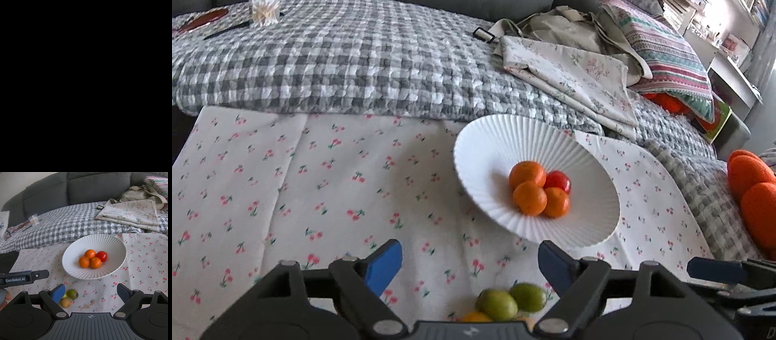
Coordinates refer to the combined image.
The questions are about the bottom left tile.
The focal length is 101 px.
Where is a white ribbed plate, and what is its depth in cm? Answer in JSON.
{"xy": [104, 240], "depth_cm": 38.0}
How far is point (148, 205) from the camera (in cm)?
41.9
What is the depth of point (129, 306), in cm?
6.5
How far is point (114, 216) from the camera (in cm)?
42.2
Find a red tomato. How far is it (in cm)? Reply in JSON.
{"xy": [102, 256], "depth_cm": 32.1}
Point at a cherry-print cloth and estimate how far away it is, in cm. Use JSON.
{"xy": [152, 262], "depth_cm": 28.8}
